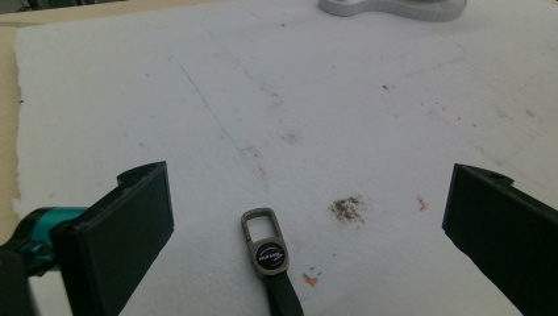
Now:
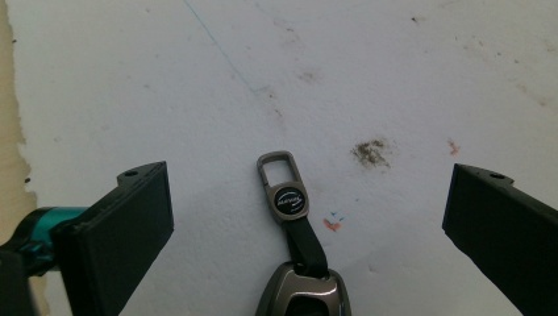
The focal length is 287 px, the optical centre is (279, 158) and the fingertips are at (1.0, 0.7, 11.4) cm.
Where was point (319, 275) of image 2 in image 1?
out of view
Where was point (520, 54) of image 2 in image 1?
[477, 119]
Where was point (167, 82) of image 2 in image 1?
[161, 141]
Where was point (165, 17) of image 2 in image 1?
[162, 81]
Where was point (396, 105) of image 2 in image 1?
[370, 165]
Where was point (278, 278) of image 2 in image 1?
out of view
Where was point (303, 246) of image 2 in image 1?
[282, 301]
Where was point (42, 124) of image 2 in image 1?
[39, 179]
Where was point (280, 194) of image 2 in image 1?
[262, 249]
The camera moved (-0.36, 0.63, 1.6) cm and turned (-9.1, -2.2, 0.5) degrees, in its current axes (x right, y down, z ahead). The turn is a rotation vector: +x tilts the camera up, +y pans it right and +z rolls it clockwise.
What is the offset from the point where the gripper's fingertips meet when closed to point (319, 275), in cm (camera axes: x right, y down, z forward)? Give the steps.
In image 1: out of view, so can't triangulate
Depth by eye ≈ 12.3 cm
Right of the camera = (x − centre x) × depth / focal length = (319 − 279) × 12.3 / 287 = 1.7 cm
Down from the camera = (y − centre y) × depth / focal length = (275 − 158) × 12.3 / 287 = 5.0 cm
From the fingertips = (right, down, depth) − fingertips = (1.7, 5.0, 12.3) − (1.0, 0.7, 11.4) = (0.7, 4.3, 0.9) cm
Would closing now pinch that exact spot? no
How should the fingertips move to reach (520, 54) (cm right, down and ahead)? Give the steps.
In image 1: (477, 119)
Lens distortion: small
Corrected for the turn = (477, 119) rotated by (9.1, 2.2, -0.5) degrees = (501, 67)
Shift in x = 501 − 520 = -19 px
Pixels from centre = 501 − 279 = 222 px
Depth = (focal length × move right − pixels from centre × move ahead) / shift = (287 × (-0.36) − 222 × 1.6) / (-19) = (-103.32 − 355.2) / (-19) = -458.52 / (-19) = 24.1 cm
Right of the camera ≈ 20.5 cm
Down from the camera ≈ -8.8 cm
From the fingertips = (right, down, depth) − fingertips = (20.5, -8.8, 24.1) − (1.0, 0.7, 11.4) = (19.5, -9.5, 12.7) cm
Would closing now pinch that exact spot? no
